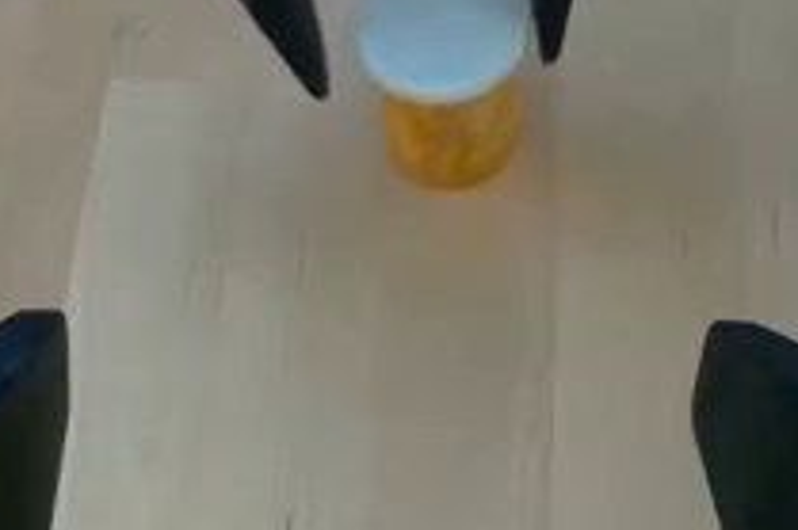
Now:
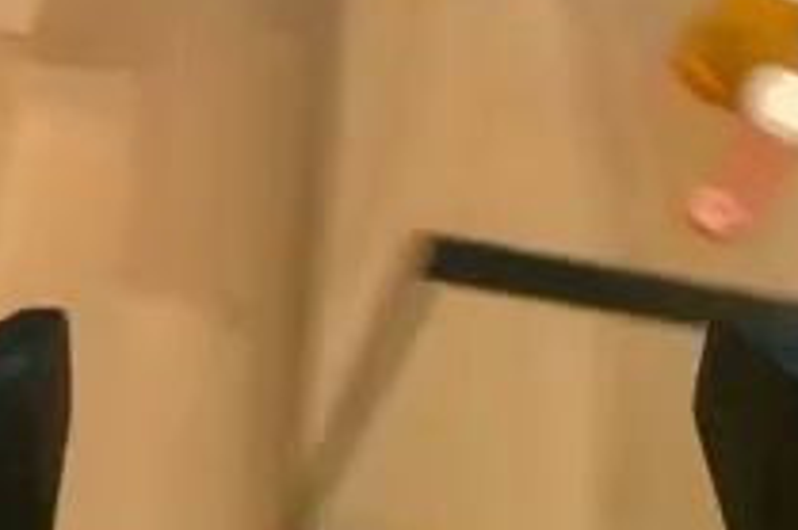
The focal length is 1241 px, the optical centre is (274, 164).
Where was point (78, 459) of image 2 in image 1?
[717, 116]
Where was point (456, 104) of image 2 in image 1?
out of view
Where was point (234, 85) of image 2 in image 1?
out of view
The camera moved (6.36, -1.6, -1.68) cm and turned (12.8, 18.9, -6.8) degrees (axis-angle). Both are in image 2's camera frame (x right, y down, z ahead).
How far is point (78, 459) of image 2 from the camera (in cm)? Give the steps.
Match in image 1: (717, 116)
Lens distortion: small
Without the rotation = (717, 116) rotated by (-12.8, -18.9, 6.8) degrees = (280, 420)
Parallax in x = 280 - 78 = 202 px
Pixels from centre = 280 - 274 = 6 px
Depth = (focal length * move right - pixels from centre * move ahead) / parallax = (1241 * 6.36 - 6 * (-1.68)) / 202 = (7892.76 - (-10.08)) / 202 = 7902.84 / 202 = 39.1 cm
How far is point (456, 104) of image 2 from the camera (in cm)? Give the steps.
Match in image 1: out of view, so can't triangulate
Depth by eye ~ 45.0 cm
